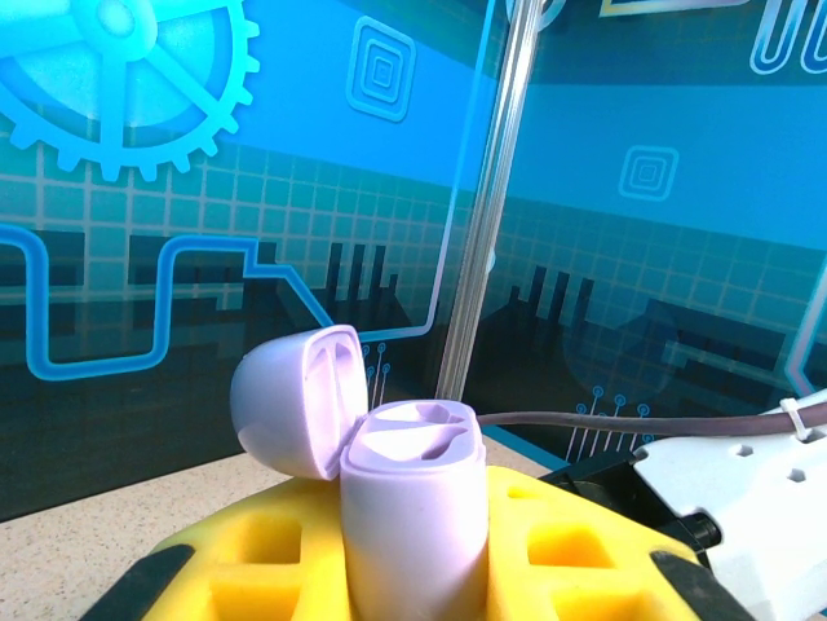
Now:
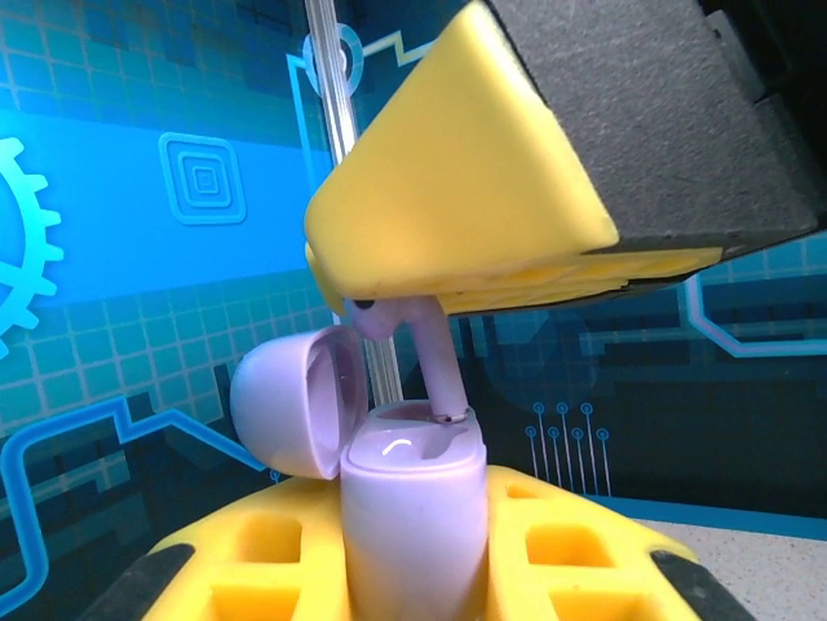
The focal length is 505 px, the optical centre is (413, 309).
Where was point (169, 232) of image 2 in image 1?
[338, 110]
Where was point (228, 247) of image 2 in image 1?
[379, 141]
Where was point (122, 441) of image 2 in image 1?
[244, 276]
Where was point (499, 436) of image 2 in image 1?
[547, 402]
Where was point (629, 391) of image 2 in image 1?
[692, 410]
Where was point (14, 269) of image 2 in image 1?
[213, 101]
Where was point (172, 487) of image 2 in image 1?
[268, 328]
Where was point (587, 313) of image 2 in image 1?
[683, 324]
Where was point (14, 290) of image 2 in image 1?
[208, 119]
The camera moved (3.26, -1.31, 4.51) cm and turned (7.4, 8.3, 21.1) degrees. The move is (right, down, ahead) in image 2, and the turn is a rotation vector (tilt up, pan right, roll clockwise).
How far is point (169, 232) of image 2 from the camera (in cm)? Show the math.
Same point in image 1: (338, 110)
Lens distortion: small
Without the rotation = (338, 110) rotated by (-7.4, -8.3, -21.1) degrees = (211, 227)
Shift in x = 211 - 169 = 42 px
Pixels from centre = 211 - 413 = -202 px
Depth = (focal length * move right - pixels from centre * move ahead) / shift = (505 * 3.26 - (-202) * 4.51) / 42 = (1646.3 - (-911.02)) / 42 = 2557.32 / 42 = 60.9 cm
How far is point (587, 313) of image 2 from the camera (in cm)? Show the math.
Same point in image 1: (683, 324)
Lens distortion: small
Without the rotation = (683, 324) rotated by (-7.4, -8.3, -21.1) degrees = (596, 306)
Shift in x = 596 - 587 = 9 px, too small to triangulate
Estimated depth: about 72.0 cm
